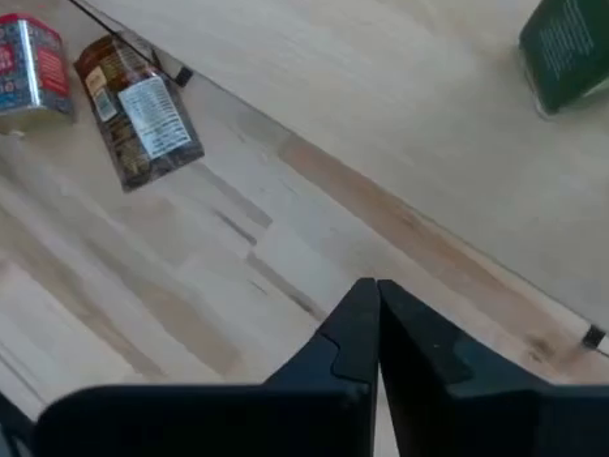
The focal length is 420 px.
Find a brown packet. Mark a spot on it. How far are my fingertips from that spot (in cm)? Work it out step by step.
Where the fingertips would meet: at (377, 296), depth ≈ 10.9 cm
Brown packet: at (145, 126), depth ≈ 36.6 cm
Ahead = object depth - fingertip depth = 36.6 - 10.9 = 25.7 cm
Right of the fingertips ≈ -17.8 cm
Down from the fingertips ≈ -10.4 cm
Straight-line distance = √(ahead² + right² + down²) = √(25.7² + (-17.8)² + (-10.4)²) = 32.9 cm
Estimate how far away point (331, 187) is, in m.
0.35
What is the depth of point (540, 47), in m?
0.17
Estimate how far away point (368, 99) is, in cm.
20.4
